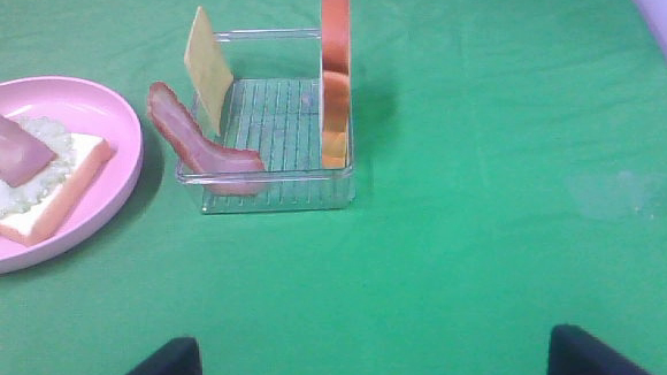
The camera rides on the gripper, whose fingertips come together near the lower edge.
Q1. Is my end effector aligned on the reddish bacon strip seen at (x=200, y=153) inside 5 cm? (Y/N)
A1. N.

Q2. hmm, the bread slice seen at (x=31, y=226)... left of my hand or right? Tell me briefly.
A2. The answer is left.

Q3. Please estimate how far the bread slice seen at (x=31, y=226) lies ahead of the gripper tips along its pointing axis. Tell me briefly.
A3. Looks like 29.9 cm.

